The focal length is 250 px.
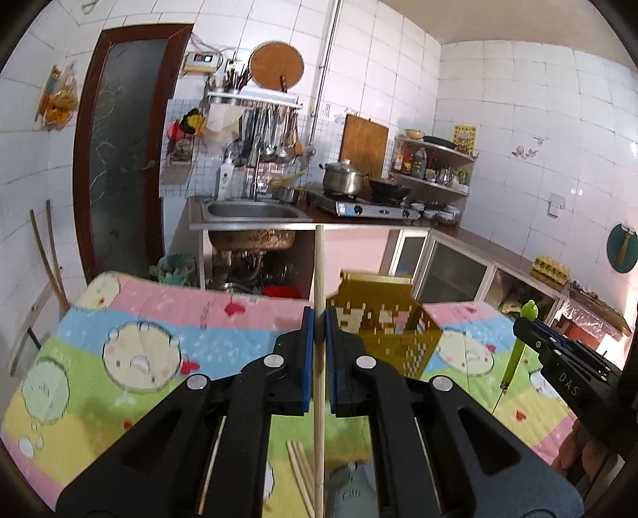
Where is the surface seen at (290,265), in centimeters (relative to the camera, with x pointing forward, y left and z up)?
(148.3, 16.9, -7.1)

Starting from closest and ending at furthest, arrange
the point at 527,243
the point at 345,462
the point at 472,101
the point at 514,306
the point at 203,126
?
the point at 345,462
the point at 203,126
the point at 514,306
the point at 527,243
the point at 472,101

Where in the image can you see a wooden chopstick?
(318, 279)

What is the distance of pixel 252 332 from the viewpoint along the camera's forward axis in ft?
1.294

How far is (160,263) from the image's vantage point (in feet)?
3.980

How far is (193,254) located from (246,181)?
1.937 ft

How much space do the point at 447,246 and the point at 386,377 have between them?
1.700 metres

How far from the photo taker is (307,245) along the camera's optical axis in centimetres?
132.3

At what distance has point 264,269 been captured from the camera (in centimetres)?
155.1

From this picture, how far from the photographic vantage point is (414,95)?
182.4 centimetres

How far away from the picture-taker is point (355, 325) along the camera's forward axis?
34.3cm

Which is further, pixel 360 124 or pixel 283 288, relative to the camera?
pixel 360 124

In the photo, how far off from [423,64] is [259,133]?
1.830 meters

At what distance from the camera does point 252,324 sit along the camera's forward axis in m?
0.411

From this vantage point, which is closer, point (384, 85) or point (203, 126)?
point (203, 126)

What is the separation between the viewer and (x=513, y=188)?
147.8 cm

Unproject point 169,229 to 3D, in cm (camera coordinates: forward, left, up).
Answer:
(133.7, 93.4, 15.0)

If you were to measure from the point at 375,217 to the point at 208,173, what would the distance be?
1061 millimetres
